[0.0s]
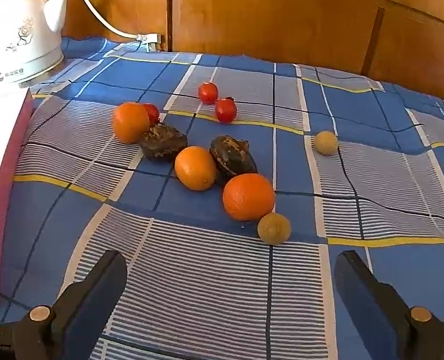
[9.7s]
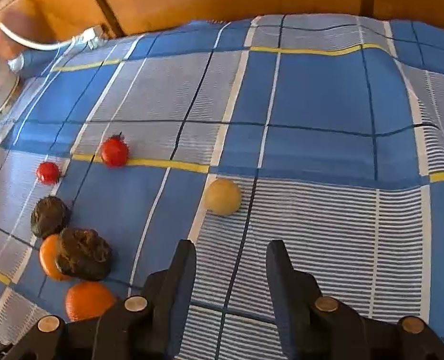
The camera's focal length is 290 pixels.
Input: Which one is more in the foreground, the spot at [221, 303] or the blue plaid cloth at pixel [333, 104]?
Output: spot at [221, 303]
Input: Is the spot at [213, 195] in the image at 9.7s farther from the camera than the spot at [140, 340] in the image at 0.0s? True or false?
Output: True.
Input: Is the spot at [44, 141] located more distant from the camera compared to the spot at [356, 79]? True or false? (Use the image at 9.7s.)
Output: True.
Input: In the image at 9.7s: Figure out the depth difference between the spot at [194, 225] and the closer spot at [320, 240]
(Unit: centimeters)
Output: 3.0
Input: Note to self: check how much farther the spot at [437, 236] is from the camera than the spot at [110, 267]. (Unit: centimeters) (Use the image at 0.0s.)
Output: 12.0
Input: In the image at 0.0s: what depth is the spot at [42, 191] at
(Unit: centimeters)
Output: 22.4
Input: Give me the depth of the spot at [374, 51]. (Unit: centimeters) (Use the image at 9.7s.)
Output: 25.1
